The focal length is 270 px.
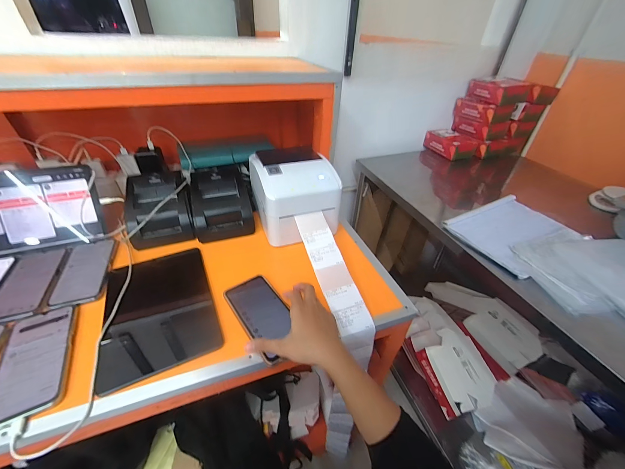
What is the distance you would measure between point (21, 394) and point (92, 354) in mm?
79

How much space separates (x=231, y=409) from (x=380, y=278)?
2.062ft

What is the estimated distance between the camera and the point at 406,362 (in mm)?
1142

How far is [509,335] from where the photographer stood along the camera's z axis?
106.9 centimetres

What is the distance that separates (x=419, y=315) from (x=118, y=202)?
3.967 feet

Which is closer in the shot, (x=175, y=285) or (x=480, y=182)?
(x=175, y=285)

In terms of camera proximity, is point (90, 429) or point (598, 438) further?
point (598, 438)

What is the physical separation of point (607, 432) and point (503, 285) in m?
0.851

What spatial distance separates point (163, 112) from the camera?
0.823 meters

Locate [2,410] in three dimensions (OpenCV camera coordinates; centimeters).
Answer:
(-38.2, 21.7, 32.7)

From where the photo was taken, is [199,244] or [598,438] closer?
[199,244]

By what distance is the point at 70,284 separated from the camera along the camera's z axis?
48.0 cm

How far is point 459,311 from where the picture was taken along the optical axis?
1.203 metres

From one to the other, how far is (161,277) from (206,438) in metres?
0.526

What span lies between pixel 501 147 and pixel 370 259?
93.2cm

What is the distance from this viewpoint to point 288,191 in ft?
1.737

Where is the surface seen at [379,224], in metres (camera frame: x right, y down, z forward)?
(0.294, -0.045, 1.164)

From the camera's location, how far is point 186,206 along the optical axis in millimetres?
577

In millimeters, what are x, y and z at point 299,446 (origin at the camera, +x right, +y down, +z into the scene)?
(-39, 632, 792)

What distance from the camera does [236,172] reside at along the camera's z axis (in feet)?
2.148

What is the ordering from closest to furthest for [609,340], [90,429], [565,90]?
[90,429], [609,340], [565,90]

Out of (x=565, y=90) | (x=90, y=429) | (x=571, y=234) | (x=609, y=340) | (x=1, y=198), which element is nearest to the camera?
(x=90, y=429)

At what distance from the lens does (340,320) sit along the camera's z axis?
1.448ft
